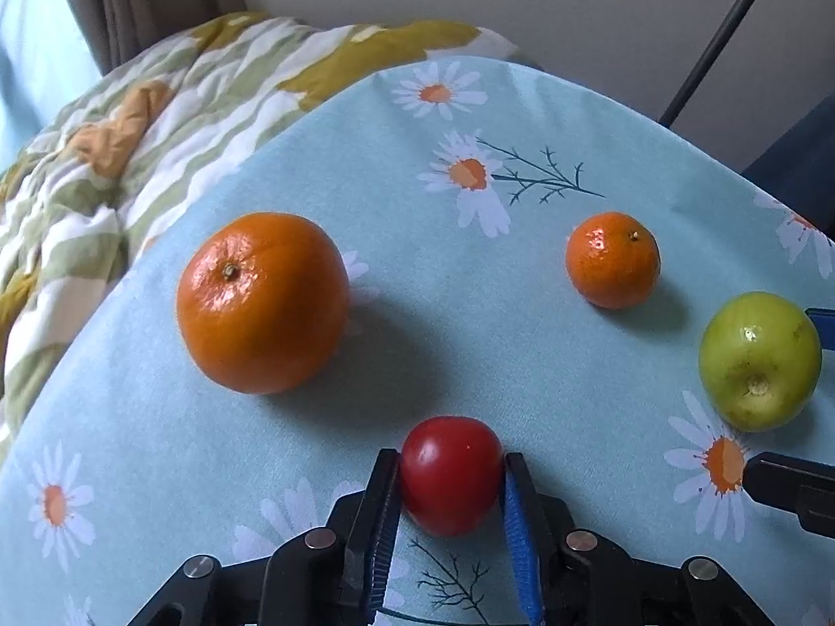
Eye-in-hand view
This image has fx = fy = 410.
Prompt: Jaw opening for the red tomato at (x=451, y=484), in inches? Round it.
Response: Approximately 1 in.

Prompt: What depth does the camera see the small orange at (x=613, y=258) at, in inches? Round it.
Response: Around 5 in.

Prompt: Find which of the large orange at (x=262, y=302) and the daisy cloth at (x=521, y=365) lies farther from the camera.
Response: The daisy cloth lies farther out.

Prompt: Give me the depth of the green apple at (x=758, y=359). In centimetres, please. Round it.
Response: Looks like 11 cm.

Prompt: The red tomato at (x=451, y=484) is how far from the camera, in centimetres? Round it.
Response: The depth is 10 cm.

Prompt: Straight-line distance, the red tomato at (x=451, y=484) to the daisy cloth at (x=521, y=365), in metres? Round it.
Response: Roughly 0.06 m in a straight line.

